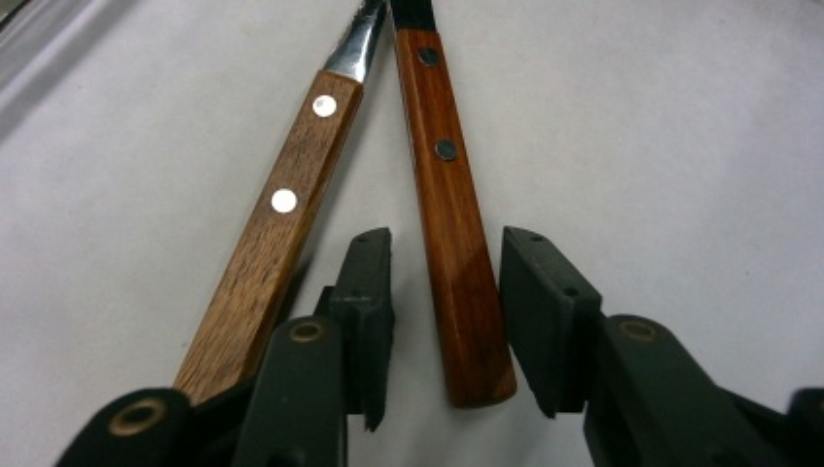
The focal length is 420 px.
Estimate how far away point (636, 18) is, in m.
0.13
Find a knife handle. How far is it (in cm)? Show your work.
Position in the image: (451, 242)
Edges: (420, 207), (475, 196)
Size in pixels = √((475 - 420)² + (207 - 196)²) = 56 px
Real size ≈ 1.4 cm
Depth = focal length · real size / size in pixels = 420 · 1.4 / 56 = 10.5 cm
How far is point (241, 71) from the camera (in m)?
0.12
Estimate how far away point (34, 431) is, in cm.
10.1
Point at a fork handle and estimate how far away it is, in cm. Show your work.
Position in the image: (267, 253)
Edges: (245, 229), (298, 253)
Size in pixels = √((298 - 245)² + (253 - 229)²) = 58 px
Real size ≈ 1.4 cm
Depth = focal length · real size / size in pixels = 420 · 1.4 / 58 = 10.1 cm
